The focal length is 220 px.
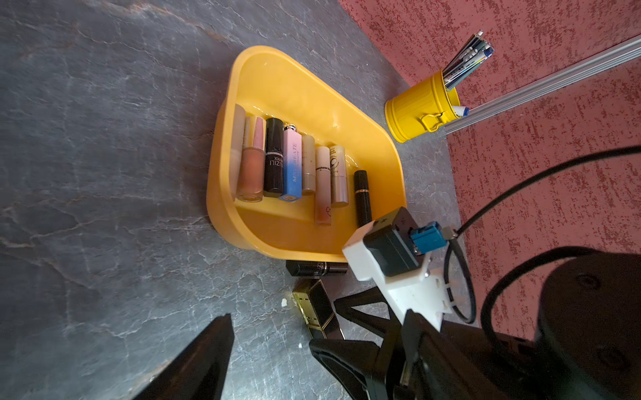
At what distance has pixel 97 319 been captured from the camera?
133 mm

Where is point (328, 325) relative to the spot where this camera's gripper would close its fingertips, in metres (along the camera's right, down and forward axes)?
(0.010, 0.068, 0.129)

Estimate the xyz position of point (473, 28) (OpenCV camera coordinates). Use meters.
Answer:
(0.360, -0.368, 0.518)

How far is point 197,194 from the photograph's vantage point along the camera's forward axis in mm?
187

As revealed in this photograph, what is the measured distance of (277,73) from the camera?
0.675 feet

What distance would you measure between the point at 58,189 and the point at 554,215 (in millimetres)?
912

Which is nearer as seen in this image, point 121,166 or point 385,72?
point 121,166

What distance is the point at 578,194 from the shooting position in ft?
1.879

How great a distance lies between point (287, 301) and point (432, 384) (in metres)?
0.167

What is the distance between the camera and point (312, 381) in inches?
8.85

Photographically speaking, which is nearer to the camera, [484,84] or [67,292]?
[67,292]

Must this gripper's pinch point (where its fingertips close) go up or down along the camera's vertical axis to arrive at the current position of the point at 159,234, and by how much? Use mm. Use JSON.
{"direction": "up", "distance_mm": 26}

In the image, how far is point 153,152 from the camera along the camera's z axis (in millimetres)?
171

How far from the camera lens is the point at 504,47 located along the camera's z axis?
0.562 m

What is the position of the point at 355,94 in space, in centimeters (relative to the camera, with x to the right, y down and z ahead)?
(6.8, -17.6, 40.6)

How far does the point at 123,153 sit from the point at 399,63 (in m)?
0.650

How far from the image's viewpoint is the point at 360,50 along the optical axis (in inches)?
17.96

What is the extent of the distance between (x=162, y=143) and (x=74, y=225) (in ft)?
0.243

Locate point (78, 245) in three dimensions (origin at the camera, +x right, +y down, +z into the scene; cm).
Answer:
(-14.4, 2.6, 13.5)

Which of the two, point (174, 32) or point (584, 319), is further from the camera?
point (174, 32)

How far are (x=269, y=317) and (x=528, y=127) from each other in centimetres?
87.7

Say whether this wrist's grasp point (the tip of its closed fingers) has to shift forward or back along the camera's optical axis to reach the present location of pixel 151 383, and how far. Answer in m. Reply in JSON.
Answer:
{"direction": "back", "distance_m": 0.034}

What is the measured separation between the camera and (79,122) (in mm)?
146

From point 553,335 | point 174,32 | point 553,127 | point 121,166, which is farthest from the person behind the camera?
point 553,127

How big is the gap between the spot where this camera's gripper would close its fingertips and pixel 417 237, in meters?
0.083

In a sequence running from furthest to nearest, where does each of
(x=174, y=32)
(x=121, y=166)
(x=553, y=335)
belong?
(x=174, y=32) → (x=121, y=166) → (x=553, y=335)

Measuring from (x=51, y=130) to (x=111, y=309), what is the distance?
109mm
